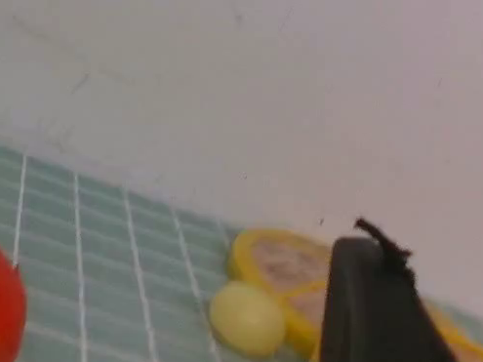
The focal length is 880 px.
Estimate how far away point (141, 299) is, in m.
0.579
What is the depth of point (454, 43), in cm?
69.7
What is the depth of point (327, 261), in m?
0.718
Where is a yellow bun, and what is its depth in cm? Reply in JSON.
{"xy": [245, 319], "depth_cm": 55.5}
